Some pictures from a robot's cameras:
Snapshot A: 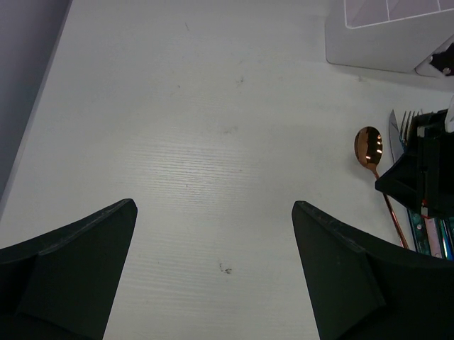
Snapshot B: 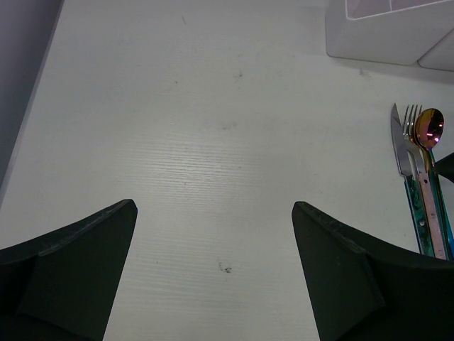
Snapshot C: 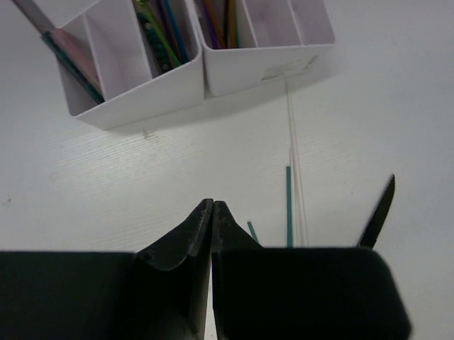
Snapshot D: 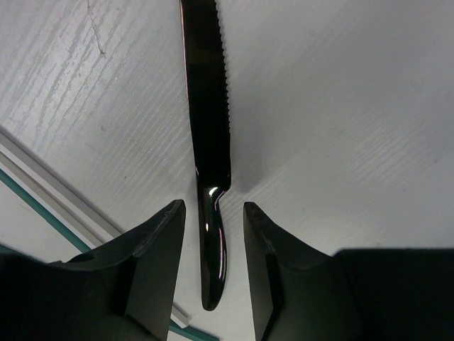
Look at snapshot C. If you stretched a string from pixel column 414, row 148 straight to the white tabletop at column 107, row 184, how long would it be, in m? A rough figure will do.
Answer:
0.40
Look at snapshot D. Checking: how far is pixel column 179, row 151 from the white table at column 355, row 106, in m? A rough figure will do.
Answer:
0.09
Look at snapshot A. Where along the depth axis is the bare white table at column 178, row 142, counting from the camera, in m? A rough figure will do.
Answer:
0.38
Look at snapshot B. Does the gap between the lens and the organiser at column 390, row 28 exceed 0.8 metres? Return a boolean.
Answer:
False
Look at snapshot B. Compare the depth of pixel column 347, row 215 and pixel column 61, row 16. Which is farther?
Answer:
pixel column 61, row 16
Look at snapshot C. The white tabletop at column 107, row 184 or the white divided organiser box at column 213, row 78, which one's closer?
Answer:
white divided organiser box
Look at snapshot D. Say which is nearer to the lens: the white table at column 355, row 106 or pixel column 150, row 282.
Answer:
pixel column 150, row 282
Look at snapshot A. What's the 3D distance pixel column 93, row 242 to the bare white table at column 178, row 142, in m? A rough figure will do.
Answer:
0.29
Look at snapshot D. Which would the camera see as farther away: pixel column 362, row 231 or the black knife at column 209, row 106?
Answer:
pixel column 362, row 231
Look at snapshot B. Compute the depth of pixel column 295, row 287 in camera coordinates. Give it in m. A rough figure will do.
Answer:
0.33
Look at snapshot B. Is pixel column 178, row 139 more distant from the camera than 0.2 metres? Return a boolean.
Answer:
True
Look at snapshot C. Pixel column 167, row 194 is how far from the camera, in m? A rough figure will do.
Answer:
0.35
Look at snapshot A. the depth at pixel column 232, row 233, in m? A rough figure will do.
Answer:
0.35
